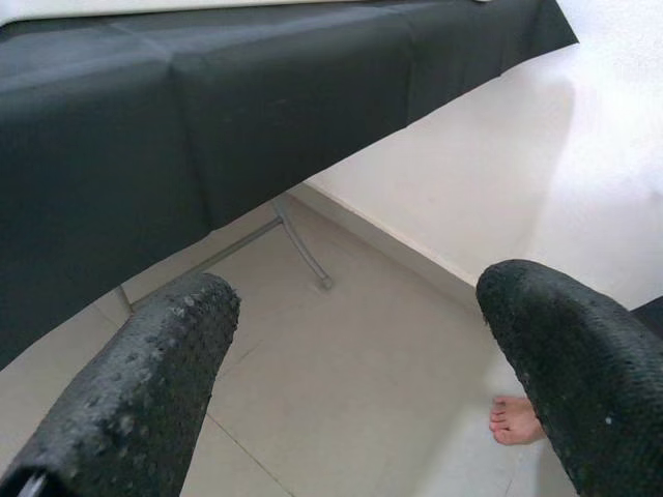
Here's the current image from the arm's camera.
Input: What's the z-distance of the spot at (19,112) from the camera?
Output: 15.5 centimetres
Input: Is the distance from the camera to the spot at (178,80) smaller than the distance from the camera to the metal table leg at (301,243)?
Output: yes
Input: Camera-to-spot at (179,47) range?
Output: 20.7 centimetres
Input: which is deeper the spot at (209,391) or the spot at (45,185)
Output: the spot at (45,185)
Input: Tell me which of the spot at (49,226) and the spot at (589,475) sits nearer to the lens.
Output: the spot at (589,475)
